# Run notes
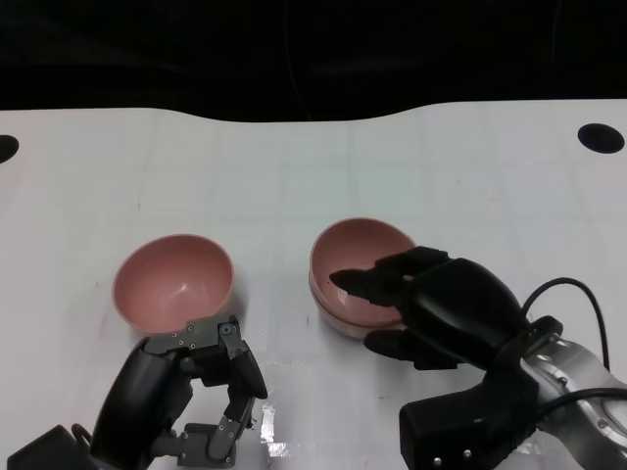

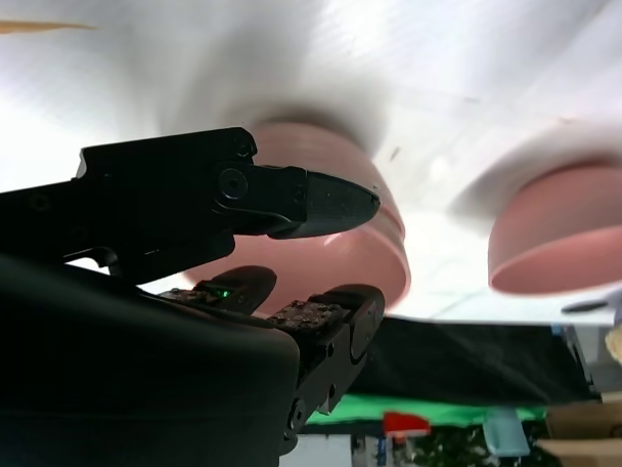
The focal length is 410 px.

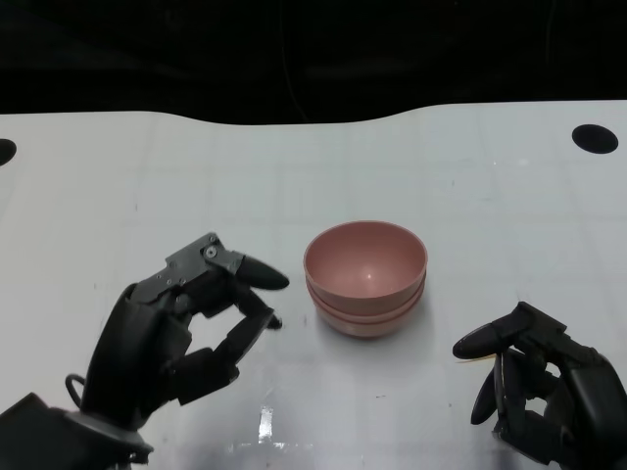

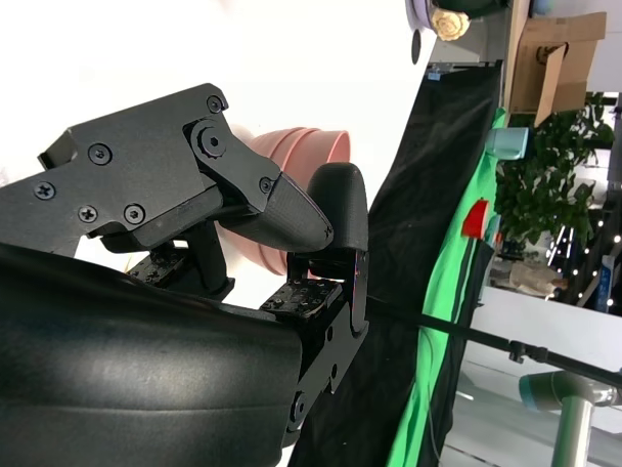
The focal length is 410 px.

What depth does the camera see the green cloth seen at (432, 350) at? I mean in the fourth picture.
37.3 inches
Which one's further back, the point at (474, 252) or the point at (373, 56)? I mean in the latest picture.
the point at (474, 252)
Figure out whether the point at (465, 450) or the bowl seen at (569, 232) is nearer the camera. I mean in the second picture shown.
the bowl seen at (569, 232)
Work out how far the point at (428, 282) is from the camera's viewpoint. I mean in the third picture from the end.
18.0 inches
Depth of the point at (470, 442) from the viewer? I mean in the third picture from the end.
126.3 inches
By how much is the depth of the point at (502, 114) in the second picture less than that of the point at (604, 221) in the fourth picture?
160.3 inches
